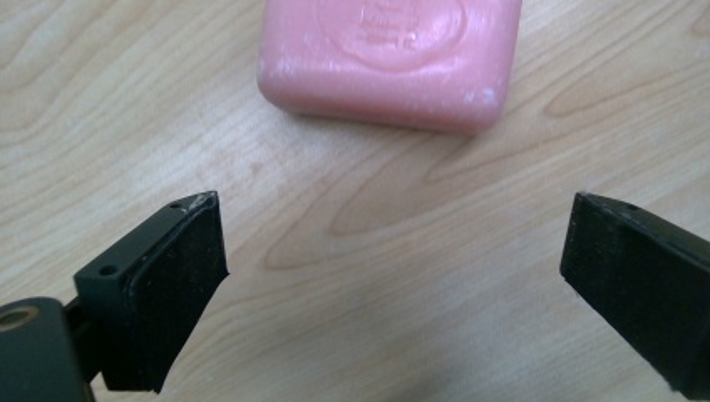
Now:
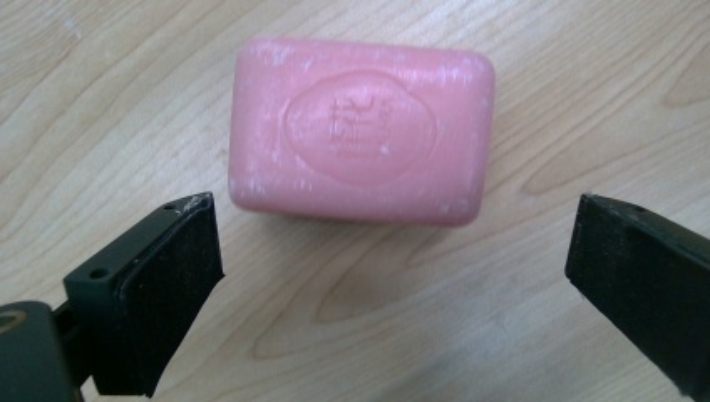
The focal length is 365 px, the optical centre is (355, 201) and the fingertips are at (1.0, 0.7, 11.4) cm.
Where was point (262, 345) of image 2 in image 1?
[274, 255]
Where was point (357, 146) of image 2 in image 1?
[386, 31]
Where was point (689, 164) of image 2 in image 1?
out of view
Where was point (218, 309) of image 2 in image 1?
[233, 215]
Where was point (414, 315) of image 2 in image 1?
[429, 233]
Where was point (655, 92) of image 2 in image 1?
[683, 20]
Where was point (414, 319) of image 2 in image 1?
[429, 236]
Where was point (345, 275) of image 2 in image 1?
[363, 188]
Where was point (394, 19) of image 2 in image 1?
out of view
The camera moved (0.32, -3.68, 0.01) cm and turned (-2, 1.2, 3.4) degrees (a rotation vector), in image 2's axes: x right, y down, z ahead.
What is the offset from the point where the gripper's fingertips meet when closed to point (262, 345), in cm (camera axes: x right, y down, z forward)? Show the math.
Match in image 1: (274, 255)
Lens distortion: small
With the camera's turn undone = (274, 255) rotated by (2, -1.2, -3.4) degrees = (269, 247)
Parallax in y = 247 - 345 = -98 px
Pixels from centre = 247 - 201 = 46 px
Depth = (focal length · move down - pixels from centre · move ahead) / parallax = (365 · (-3.68) - 46 · 0.01) / (-98) = (-1343.2 - 0.46) / (-98) = -1343.66 / (-98) = 13.7 cm
Right of the camera = (x - centre x) · depth / focal length = (262 - 355) · 13.7 / 365 = -3.5 cm
Down from the camera = (y - centre y) · depth / focal length = (345 - 201) · 13.7 / 365 = 5.4 cm
Offset = (right, down, depth) - fingertips = (-3.5, 5.4, 13.7) - (1.0, 0.7, 11.4) = (-4.5, 4.7, 2.3) cm
Would the fingertips close on that exact spot? no
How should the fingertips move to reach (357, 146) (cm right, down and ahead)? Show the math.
Match in image 1: (386, 31)
Lens distortion: small
With the camera's turn undone = (386, 31) rotated by (2, -1.2, -3.4) degrees = (368, 14)
Parallax in y = 14 - 146 = -132 px
Pixels from centre = 14 - 201 = -187 px
Depth = (focal length · move down - pixels from centre · move ahead) / parallax = (365 · (-3.68) - (-187) · 0.01) / (-132) = (-1343.2 - (-1.87)) / (-132) = -1341.33 / (-132) = 10.2 cm
Right of the camera = (x - centre x) · depth / focal length = (357 - 355) · 10.2 / 365 = 0.1 cm
Down from the camera = (y - centre y) · depth / focal length = (146 - 201) · 10.2 / 365 = -1.5 cm
Offset = (right, down, depth) - fingertips = (0.1, -1.5, 10.2) - (1.0, 0.7, 11.4) = (-0.9, -2.2, -1.2) cm
Would the fingertips close on that exact spot? no
